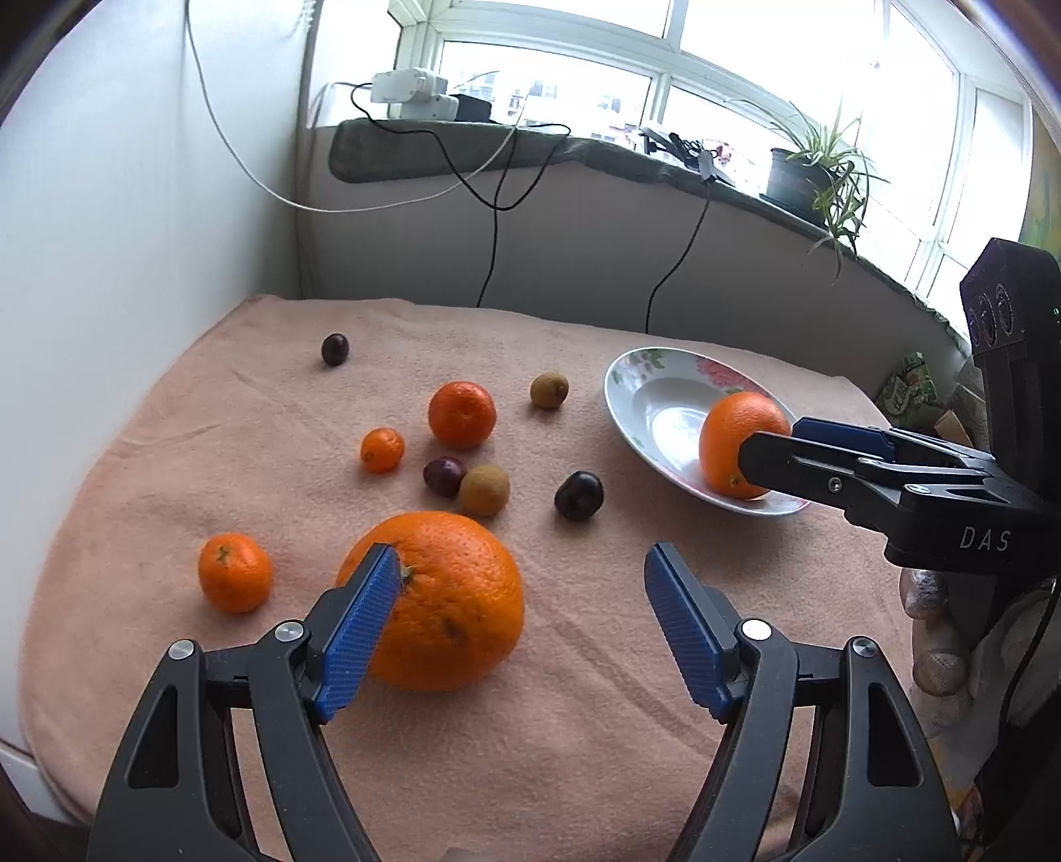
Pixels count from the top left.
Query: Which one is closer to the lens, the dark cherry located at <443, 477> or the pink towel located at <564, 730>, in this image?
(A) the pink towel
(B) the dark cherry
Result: A
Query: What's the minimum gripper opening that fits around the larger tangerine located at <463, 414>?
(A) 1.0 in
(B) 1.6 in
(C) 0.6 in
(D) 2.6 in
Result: B
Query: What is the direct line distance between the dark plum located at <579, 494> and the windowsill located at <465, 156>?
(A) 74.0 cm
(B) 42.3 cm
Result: B
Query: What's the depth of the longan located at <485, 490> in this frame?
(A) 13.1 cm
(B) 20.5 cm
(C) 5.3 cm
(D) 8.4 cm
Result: B
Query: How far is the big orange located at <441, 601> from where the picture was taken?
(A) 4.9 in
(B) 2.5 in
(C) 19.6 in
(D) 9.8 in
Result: A
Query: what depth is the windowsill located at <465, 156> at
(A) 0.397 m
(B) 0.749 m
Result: A
